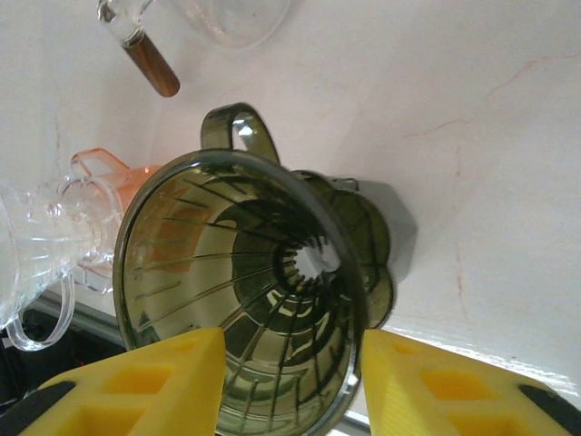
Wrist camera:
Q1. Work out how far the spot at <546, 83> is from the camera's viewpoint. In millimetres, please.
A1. 214 mm.

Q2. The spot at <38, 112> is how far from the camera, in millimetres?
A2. 464 mm.

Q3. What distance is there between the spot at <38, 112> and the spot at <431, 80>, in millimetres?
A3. 482 mm.

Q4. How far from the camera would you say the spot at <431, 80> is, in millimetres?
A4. 244 mm.

